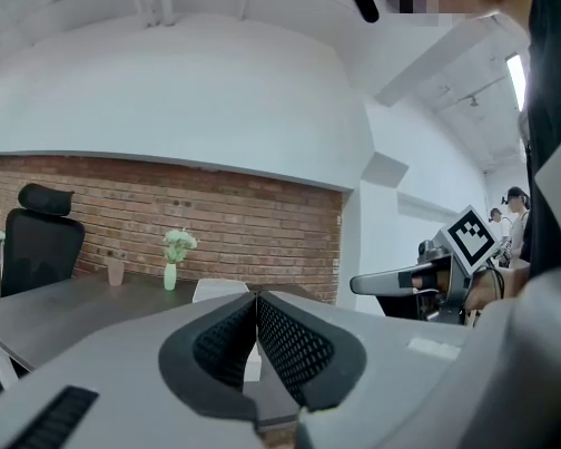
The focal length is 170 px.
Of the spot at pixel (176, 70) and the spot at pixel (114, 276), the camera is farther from the spot at pixel (176, 70).
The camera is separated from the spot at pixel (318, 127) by 107.9 centimetres.
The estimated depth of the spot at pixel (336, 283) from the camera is 122.8 centimetres.
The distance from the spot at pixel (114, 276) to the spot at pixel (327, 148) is 145.0 centimetres.
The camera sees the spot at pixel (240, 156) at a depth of 88.4 centimetres.
